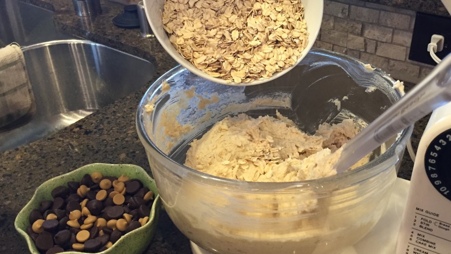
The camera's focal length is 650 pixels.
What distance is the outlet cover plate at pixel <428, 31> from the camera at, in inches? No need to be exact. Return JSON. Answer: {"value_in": 31}
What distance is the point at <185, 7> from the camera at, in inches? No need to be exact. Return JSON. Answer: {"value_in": 24}
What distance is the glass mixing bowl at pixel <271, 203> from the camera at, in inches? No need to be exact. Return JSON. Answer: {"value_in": 21}
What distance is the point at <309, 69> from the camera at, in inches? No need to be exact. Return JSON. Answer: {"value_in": 28}
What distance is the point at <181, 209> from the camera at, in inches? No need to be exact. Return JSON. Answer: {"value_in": 22}
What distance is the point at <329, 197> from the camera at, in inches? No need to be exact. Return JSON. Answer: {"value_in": 21}
